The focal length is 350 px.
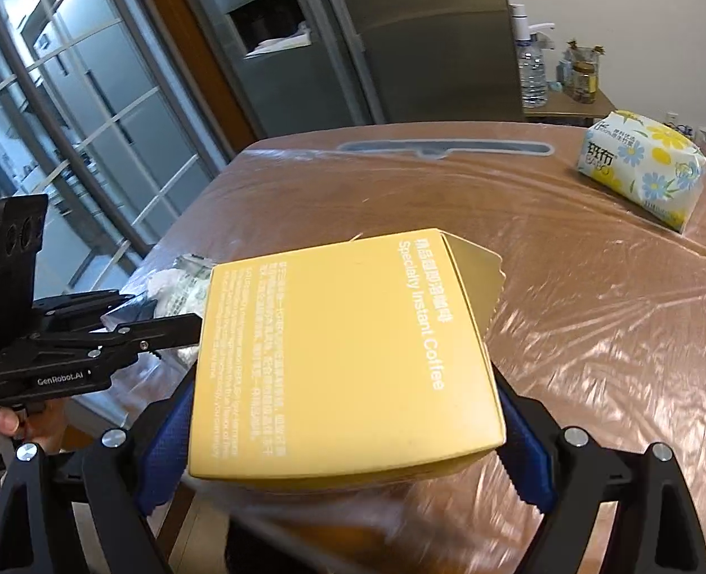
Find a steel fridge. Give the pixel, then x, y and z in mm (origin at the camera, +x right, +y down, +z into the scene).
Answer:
(363, 10), at (31, -729, 701)

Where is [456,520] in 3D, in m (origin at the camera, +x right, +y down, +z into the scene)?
(0.055, 0.123, 0.146)

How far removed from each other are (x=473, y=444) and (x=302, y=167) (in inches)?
16.67

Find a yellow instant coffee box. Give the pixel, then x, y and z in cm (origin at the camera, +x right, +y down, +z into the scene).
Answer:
(340, 364), at (-0.3, 2.0, 9.0)

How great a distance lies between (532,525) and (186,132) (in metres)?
1.334

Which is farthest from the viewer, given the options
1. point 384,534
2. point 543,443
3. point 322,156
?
point 322,156

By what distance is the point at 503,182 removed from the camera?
299 millimetres

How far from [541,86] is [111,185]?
1.586 metres

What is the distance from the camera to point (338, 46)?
80.1 centimetres

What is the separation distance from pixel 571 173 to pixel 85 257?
110.2 cm

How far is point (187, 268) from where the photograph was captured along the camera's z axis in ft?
0.661

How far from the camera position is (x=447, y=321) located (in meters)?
0.093

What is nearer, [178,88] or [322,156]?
[322,156]

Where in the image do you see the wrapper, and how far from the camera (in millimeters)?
[183, 279], 196 millimeters

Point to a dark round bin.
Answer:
(307, 572)

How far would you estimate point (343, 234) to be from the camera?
320 millimetres

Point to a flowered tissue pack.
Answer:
[644,167]

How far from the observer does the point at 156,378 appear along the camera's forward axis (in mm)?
275

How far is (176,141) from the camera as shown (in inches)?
41.11

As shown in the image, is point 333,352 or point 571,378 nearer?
point 333,352

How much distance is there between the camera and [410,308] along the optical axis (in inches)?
3.80

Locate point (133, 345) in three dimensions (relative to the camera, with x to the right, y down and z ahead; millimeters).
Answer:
(-115, 31, 155)
